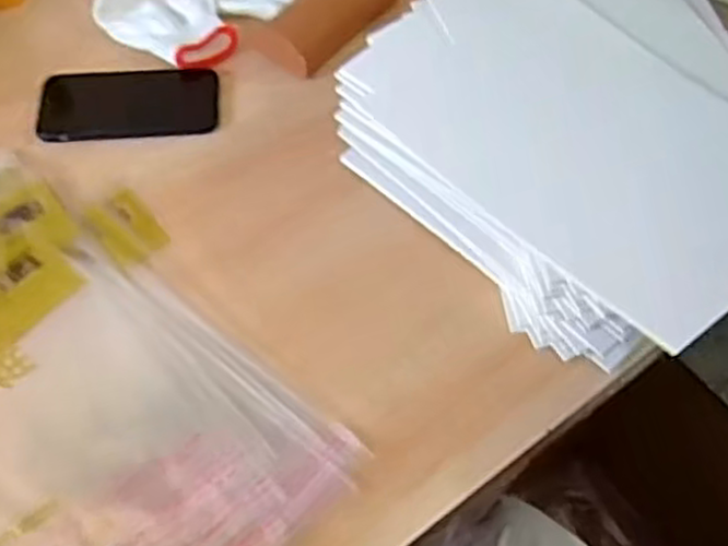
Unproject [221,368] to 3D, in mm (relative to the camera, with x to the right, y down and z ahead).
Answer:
(-99, 68, 598)

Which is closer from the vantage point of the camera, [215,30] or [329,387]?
[329,387]

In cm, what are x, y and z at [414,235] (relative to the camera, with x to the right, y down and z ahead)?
(4.3, -3.0, 65.5)

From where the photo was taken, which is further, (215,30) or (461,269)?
(215,30)

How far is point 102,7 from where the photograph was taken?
2.563ft

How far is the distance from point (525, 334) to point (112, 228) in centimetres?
33.4

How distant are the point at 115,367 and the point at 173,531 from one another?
0.127m

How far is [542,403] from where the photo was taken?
58.0cm

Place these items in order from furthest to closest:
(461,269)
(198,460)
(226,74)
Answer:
(226,74), (461,269), (198,460)

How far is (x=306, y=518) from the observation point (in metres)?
0.541

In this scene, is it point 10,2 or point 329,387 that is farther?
point 10,2

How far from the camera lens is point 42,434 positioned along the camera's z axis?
0.575 meters

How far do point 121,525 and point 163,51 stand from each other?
1.367 feet

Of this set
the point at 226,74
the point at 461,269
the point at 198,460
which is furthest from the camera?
the point at 226,74

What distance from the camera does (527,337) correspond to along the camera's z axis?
23.98 inches

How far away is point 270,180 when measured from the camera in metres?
0.696

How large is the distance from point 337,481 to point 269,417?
0.218ft

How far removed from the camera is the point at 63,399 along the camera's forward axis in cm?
58.8

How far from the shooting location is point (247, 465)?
561 mm

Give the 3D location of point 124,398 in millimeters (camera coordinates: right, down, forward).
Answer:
(-162, 87, 587)

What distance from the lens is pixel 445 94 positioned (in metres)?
0.634

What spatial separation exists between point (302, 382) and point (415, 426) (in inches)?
3.42

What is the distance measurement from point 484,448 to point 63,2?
1.957 feet
